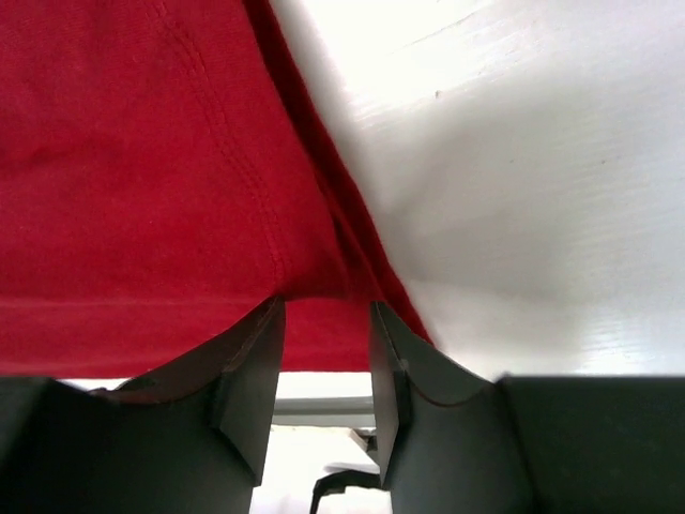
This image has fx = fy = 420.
**Please report the distance between the lens and the point at <542, 62>.**
Roughly 10.1 cm.

**the depth at the dark red t-shirt at <128, 161>?**
Roughly 14.1 cm.

**I'd like the distance from the camera to the point at <580, 60>.**
Roughly 9.9 cm.

**Let me know whether the point at <173, 379> is farther from the camera than 4 cm.**
Yes.

